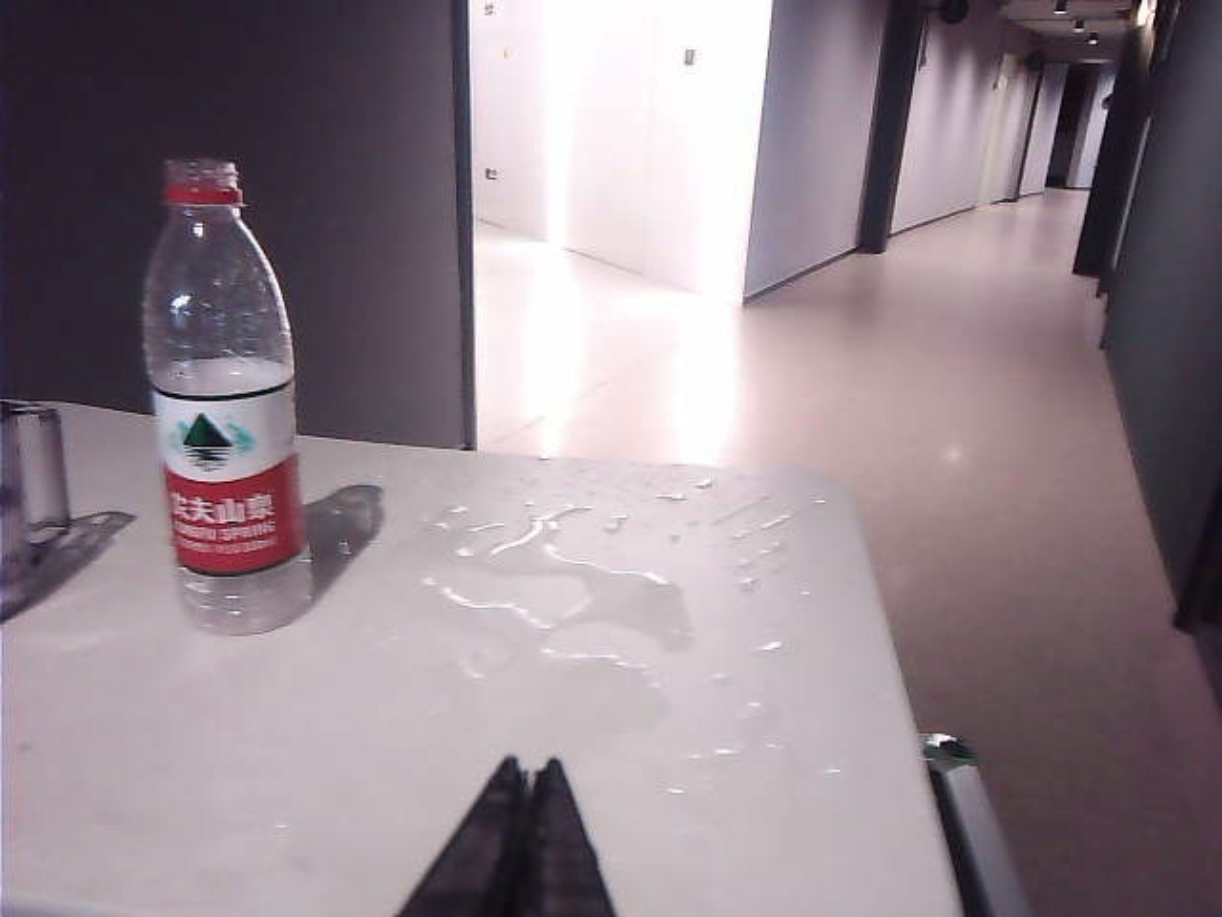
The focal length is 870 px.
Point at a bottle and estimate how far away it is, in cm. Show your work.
Pixel: (218, 342)
Endpoints: (194, 162), (253, 630)
Apparent size = sqrt((253 - 194)**2 + (630 - 162)**2) = 472 px
True size ~ 22.8 cm
Depth = focal length * true size / apparent size = 870 * 22.8 / 472 = 42.0 cm
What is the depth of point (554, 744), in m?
0.38
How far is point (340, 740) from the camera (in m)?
0.38
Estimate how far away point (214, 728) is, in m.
0.38
